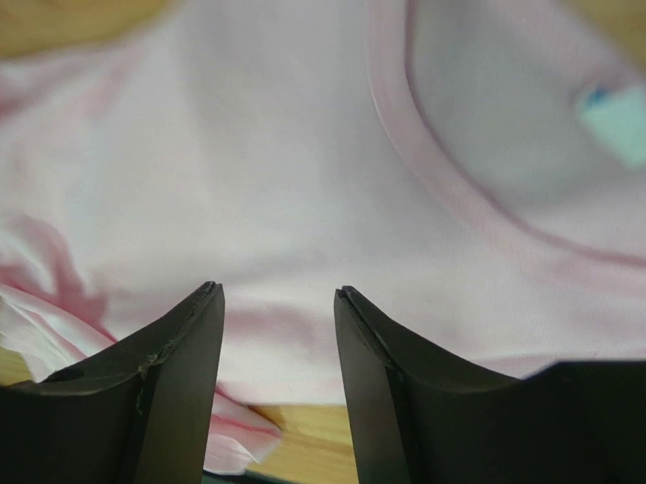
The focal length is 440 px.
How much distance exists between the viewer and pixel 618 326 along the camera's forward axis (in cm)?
20.2

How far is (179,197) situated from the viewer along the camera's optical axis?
0.724ft

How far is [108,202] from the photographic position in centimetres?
23.4

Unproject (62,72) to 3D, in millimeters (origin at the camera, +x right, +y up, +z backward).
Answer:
(-126, 82, -197)

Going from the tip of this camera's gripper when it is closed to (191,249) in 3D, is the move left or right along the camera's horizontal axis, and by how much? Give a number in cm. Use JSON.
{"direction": "left", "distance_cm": 5.8}

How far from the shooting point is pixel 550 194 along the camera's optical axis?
17.7cm

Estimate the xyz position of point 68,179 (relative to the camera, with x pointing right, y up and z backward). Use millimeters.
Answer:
(-145, 36, -232)

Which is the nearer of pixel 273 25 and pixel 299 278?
pixel 273 25

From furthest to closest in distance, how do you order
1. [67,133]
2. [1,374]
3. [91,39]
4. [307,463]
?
[1,374], [307,463], [67,133], [91,39]

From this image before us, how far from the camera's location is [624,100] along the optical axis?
155mm

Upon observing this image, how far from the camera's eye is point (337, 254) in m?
0.216

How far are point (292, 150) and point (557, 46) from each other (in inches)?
4.05

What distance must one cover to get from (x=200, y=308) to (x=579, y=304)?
0.169 metres

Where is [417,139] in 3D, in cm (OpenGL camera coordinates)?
(3.7, 4.1, -17.7)

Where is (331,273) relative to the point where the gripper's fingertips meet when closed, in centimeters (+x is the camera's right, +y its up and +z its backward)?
(2.0, 0.0, -7.6)

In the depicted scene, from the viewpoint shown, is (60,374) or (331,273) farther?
(331,273)

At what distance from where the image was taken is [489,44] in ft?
0.506

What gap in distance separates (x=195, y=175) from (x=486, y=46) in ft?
0.448

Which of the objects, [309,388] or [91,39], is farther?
[309,388]

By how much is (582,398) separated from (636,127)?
0.160 metres

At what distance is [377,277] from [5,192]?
0.763 ft

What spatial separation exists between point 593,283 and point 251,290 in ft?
0.532

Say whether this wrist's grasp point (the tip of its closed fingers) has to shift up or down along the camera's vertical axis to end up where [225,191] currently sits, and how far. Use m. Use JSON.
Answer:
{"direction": "up", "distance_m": 0.042}

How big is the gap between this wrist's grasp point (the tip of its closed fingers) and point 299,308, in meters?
0.096

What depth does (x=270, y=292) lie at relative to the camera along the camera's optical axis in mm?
242

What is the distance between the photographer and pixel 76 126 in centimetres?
21.2

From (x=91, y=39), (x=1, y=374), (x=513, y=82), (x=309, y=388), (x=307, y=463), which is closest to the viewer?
(x=513, y=82)
